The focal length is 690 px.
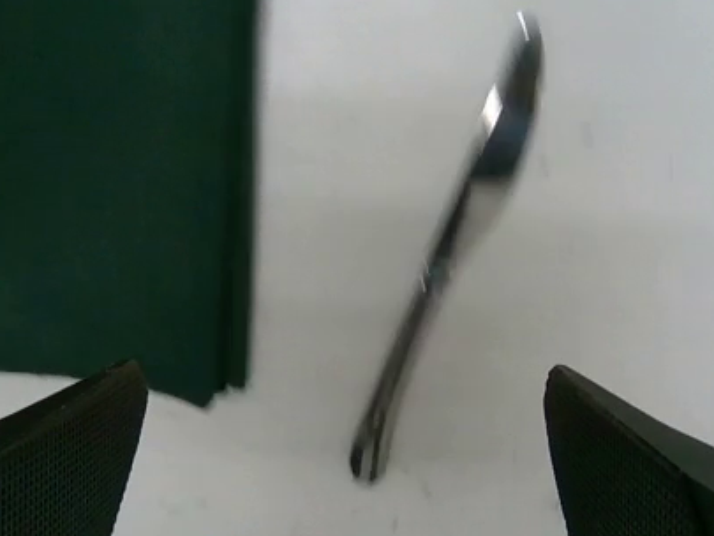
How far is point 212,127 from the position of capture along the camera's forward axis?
0.291 meters

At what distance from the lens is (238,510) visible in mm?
352

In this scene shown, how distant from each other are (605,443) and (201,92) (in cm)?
22.8

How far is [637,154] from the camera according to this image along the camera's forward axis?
0.303 metres

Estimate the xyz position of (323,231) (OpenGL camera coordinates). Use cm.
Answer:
(-1.5, 1.6, -31.1)

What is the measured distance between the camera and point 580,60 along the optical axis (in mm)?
292

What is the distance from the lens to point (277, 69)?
291 millimetres

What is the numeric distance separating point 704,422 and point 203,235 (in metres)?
0.262

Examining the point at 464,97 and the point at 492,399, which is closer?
the point at 464,97

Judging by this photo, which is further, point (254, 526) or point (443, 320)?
point (254, 526)

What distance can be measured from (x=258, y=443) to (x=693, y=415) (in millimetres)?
220

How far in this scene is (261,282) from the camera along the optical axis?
31.7cm

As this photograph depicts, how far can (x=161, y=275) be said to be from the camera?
0.308 metres

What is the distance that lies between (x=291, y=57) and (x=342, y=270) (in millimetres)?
94

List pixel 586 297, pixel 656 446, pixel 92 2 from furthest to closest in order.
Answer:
pixel 586 297, pixel 92 2, pixel 656 446

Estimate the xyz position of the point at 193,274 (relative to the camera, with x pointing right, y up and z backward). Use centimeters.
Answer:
(-7.3, -0.3, -30.8)

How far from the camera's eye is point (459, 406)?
336 millimetres

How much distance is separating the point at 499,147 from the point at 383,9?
0.246 feet

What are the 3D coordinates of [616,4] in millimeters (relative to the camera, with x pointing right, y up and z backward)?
(107, 108, -286)

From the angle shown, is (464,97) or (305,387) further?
(305,387)

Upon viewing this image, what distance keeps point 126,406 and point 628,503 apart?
9.6cm

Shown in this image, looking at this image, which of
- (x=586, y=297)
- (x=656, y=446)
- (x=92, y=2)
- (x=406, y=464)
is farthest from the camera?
(x=406, y=464)

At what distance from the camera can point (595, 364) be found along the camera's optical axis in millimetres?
331
